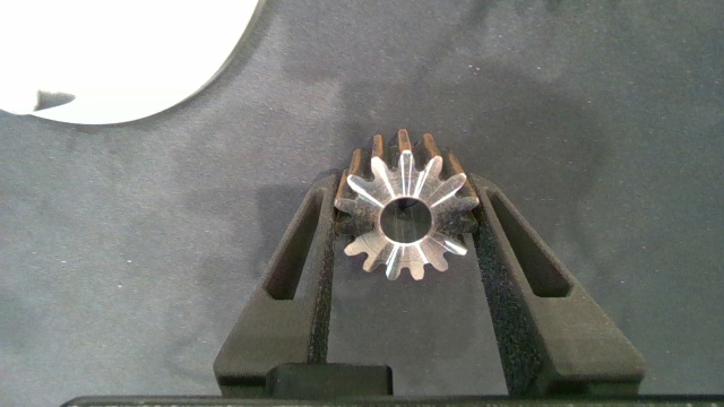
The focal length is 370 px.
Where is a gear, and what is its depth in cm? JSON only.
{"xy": [411, 214], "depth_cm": 11.2}
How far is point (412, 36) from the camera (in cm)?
10.8
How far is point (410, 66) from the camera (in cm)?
11.2
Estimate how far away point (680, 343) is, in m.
0.15
